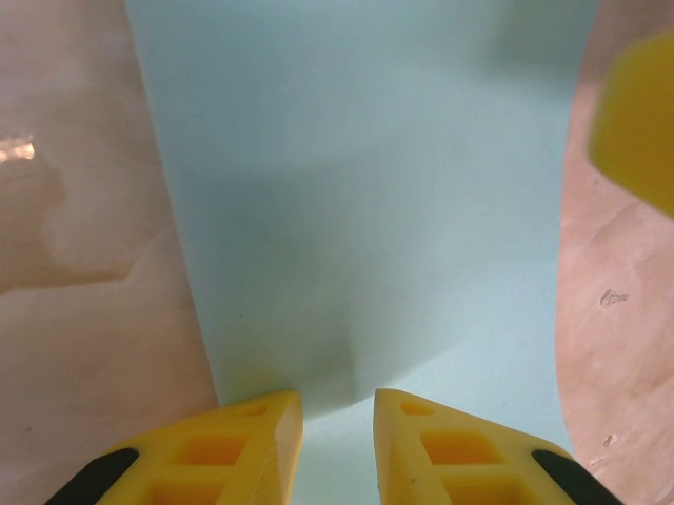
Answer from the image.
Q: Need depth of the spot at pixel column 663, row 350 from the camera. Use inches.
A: 6.2 inches from the camera.
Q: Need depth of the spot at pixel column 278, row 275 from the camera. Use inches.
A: 3.2 inches from the camera.
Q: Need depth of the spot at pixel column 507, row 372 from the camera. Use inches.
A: 4.8 inches from the camera.
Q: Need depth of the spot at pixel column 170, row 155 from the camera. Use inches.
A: 2.6 inches from the camera.
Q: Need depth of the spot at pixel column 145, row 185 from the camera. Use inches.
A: 2.6 inches from the camera.
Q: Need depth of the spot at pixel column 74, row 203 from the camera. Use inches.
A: 2.5 inches from the camera.
